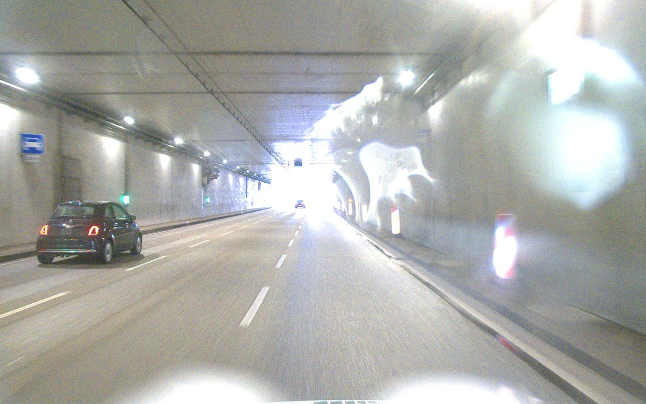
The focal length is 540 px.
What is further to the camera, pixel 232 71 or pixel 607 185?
pixel 232 71

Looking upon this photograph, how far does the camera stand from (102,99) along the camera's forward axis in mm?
19611

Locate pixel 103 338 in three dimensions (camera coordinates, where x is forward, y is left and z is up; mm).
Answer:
(6177, 2556, -1515)

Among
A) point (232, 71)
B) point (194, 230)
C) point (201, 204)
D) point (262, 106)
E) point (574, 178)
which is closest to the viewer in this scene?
point (574, 178)

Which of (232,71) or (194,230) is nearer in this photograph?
(232,71)

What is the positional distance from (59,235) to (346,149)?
30048mm

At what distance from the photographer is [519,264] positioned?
9480 millimetres

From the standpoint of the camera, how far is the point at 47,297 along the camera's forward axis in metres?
8.76

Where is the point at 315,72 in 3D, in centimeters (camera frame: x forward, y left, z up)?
(1599, 39, 355)

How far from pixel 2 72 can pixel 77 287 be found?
28.6 feet

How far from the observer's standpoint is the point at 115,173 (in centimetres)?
2431

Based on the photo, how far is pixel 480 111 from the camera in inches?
461

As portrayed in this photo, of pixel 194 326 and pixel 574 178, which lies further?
pixel 574 178

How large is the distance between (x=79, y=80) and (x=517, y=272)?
549 inches

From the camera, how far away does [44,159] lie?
1797 cm

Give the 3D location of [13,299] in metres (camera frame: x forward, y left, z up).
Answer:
(8.64, 5.01, -1.53)

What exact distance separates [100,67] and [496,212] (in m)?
11.2

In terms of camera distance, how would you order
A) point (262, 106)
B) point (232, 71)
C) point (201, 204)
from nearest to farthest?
point (232, 71) < point (262, 106) < point (201, 204)

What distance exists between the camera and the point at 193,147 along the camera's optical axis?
37460mm

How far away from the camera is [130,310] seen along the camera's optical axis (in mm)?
7779

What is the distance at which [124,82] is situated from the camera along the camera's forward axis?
17.0 meters

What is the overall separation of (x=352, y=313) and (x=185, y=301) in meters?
2.66

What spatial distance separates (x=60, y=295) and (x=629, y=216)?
8516 mm
